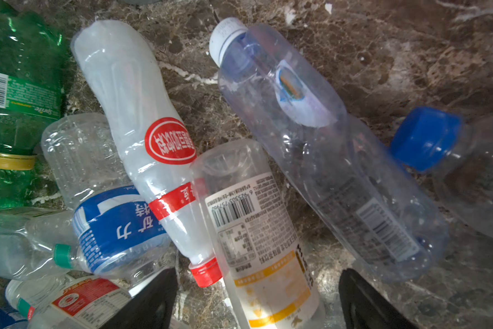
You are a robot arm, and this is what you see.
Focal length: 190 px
(1) Looking at this photo directly, which side of the picture is the blue-capped bottle @ (472, 157) on, left or right?
Solution: right
(2) Which of the white bottle @ (111, 51) or the blue-capped bottle @ (472, 157) survives longer if the picture is cropped upward from its bottom?
Solution: the white bottle
(3) Suppose the labelled bottle @ (370, 203) is centered in the frame; which way should the camera turn to center the white bottle @ (111, 51) instead, left or right?
Solution: left
(4) If I'm facing the camera, should I look to my right or left of the labelled bottle @ (370, 203) to find the blue-capped bottle @ (472, 157)?
Solution: left
(5) If a lamp at the camera lit two equally pale objects, which would get more light, the white bottle @ (111, 51) or the labelled bottle @ (370, 203)?
Solution: the labelled bottle
